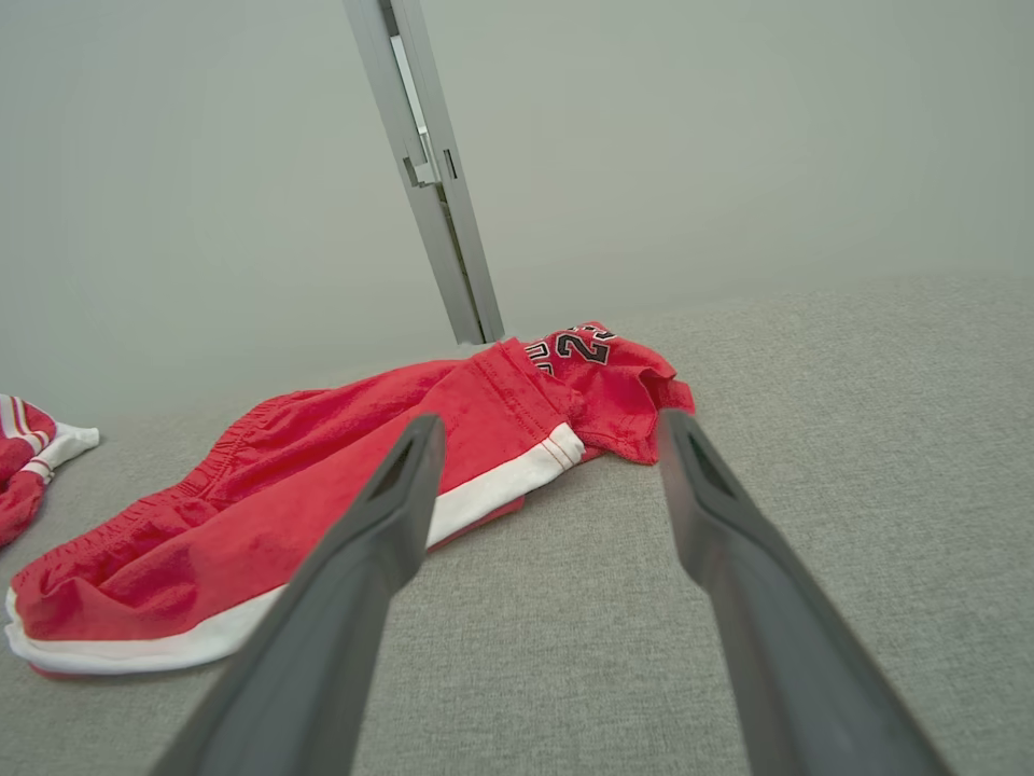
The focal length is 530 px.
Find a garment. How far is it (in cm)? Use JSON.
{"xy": [145, 599], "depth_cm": 24.3}
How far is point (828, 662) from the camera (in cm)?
6.0
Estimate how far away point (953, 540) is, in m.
0.21
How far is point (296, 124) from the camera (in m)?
0.66
